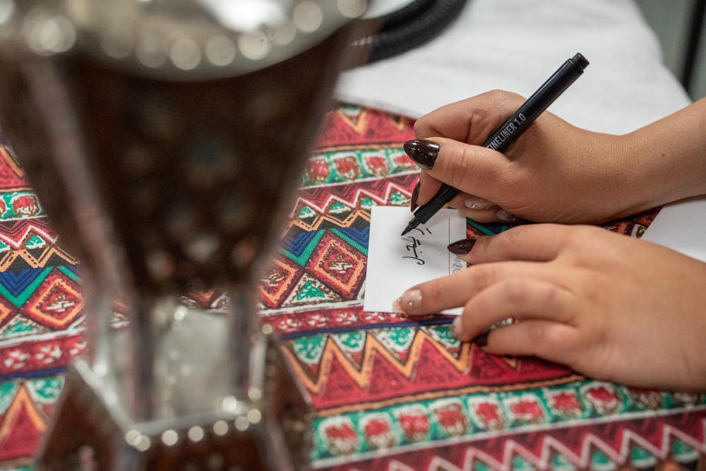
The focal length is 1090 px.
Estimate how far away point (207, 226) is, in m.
0.400
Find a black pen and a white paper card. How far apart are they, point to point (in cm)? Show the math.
Black pen: pixel (510, 129), depth ≈ 55.9 cm
White paper card: pixel (408, 254), depth ≈ 56.4 cm
Offset in the image plane ≈ 8.3 cm
Depth offset = 56.4 − 55.9 = 0.5 cm
Distance = √(offset in the image plane² + depth offset²) = √(8.3² + 0.5²) = 8.3 cm
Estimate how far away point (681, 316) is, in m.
0.511
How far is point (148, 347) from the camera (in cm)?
46.3
